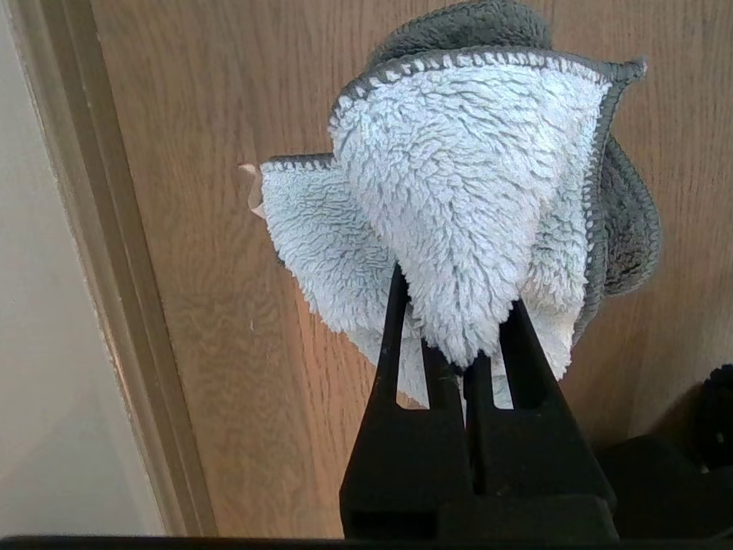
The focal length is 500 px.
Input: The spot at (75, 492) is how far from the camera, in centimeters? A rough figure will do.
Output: Approximately 45 centimeters
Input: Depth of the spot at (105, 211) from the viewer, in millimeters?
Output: Approximately 457 millimeters
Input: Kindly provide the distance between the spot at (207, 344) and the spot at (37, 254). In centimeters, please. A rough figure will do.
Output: Approximately 20 centimeters
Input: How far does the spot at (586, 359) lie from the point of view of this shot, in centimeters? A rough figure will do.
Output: Approximately 51 centimeters
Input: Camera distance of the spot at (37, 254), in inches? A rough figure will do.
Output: Approximately 16 inches
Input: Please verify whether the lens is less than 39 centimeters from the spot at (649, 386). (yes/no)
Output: No
